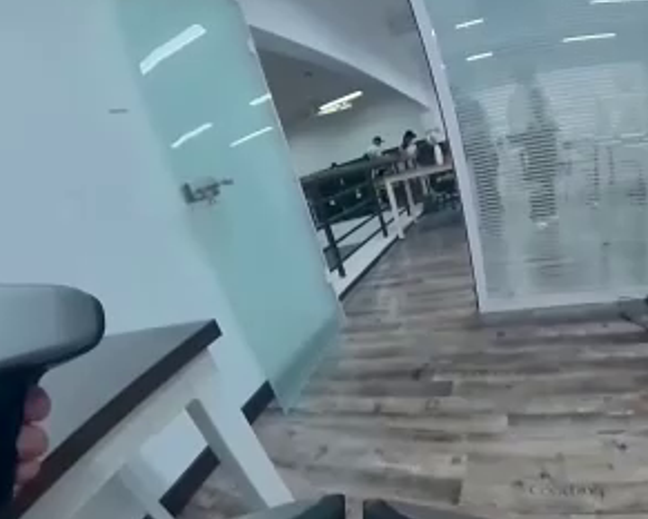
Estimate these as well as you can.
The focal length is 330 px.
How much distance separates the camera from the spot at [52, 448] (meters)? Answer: about 0.245 m
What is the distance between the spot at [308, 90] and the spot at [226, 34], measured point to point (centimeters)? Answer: about 354.3 cm
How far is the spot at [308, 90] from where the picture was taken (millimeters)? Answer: about 5146 mm
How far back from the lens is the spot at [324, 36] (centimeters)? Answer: about 350.5 cm
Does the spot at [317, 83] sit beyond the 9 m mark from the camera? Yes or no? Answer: no
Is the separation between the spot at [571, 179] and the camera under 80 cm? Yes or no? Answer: no
